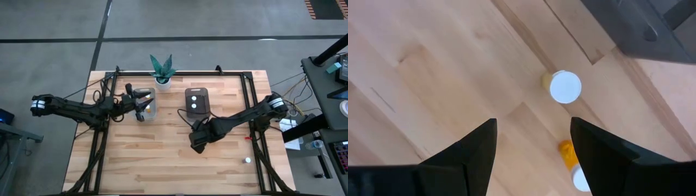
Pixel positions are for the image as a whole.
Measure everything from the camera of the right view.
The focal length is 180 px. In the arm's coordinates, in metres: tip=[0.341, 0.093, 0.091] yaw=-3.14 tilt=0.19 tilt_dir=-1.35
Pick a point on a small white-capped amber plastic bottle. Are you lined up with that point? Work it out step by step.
Small white-capped amber plastic bottle: at (566, 87)
Spot straight below the gripper: (533, 98)
Gap right in the image ≈ 0.024 m
Gap up in the image ≈ 0.021 m
Image right, in the arm's axes = (cos(yaw), sin(yaw)) = (cos(-3.14), sin(-3.14)) = (-1.000, -0.002)
Image up, in the arm's axes = (-sin(yaw), cos(yaw)) = (0.002, -1.000)
Move = gap right × image right + gap up × image up = 0.024 × (-1.000, -0.002) + 0.021 × (0.002, -1.000) = (-0.024, -0.021) m
Goal = tip + move = (0.341, 0.093) + (-0.024, -0.021) = (0.317, 0.072) m
Distance to move = √((-0.024)² + (-0.021)²) = 0.032 m
Lined up (within 0.02 m)? 0.032 ≥ 0.02, so no
